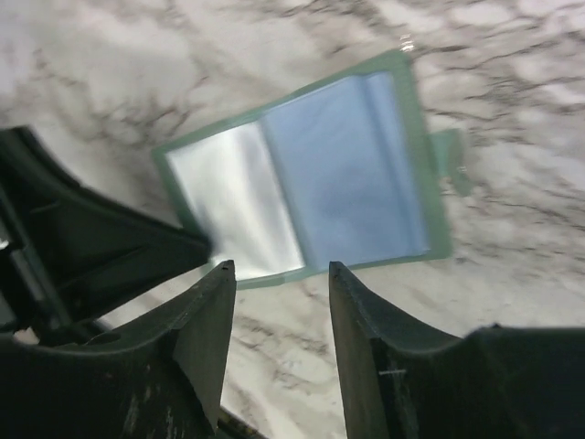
| camera range to the spot at pixel 380,141 | 18.3 centimetres. |
| the spot at pixel 100,27 distance from the spot at pixel 398,188 | 22.3 centimetres. |
| the spot at pixel 100,27 depth value | 23.8 centimetres. |
| sensor-to-spot at pixel 335,215 distance | 20.6 centimetres. |
| Euclidean distance the spot at pixel 551,274 to the spot at pixel 202,342 | 16.3 centimetres. |
| viewer distance to the spot at pixel 551,274 | 16.8 centimetres. |
| the spot at pixel 398,188 depth value | 18.6 centimetres. |
